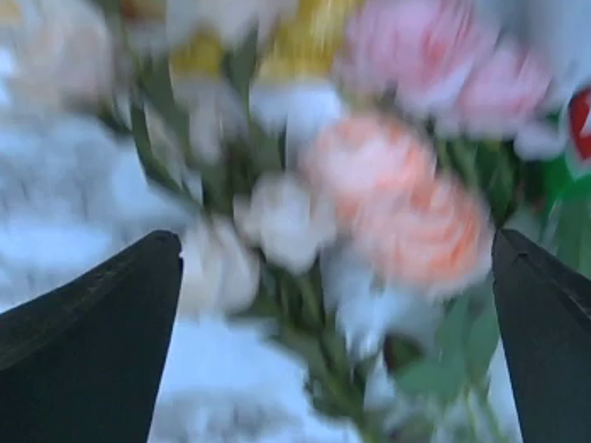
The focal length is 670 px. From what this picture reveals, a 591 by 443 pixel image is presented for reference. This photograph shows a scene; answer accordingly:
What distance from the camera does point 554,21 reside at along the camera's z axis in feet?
0.92

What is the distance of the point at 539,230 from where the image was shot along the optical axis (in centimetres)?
31.0

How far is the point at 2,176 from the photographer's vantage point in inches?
14.11

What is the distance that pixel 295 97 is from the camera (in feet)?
1.12

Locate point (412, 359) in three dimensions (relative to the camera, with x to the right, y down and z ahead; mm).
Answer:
(60, 70, 344)

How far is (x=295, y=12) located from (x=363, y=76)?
54 millimetres

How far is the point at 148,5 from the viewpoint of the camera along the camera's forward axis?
310 mm

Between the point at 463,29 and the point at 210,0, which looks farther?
the point at 210,0

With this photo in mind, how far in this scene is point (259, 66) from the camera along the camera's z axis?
30.7cm

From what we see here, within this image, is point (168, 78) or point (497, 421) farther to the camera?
point (497, 421)

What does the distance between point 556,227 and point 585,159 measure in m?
0.04

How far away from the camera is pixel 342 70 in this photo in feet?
1.01

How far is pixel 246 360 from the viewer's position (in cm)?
37.6

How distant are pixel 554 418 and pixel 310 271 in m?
0.22

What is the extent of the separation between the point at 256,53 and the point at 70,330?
8.69 inches

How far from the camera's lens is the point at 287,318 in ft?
1.10

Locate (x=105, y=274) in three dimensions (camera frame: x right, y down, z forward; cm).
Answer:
(-3.2, 0.9, 11.8)

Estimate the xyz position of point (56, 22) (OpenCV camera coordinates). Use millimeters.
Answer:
(-107, -90, 301)

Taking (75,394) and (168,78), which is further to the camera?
(168,78)

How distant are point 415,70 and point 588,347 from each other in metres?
0.21

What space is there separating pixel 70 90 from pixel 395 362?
20.9 centimetres

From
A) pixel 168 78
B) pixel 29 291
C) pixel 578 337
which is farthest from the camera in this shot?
pixel 29 291

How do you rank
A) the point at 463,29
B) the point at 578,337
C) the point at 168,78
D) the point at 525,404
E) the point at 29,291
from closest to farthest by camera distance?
1. the point at 578,337
2. the point at 525,404
3. the point at 463,29
4. the point at 168,78
5. the point at 29,291
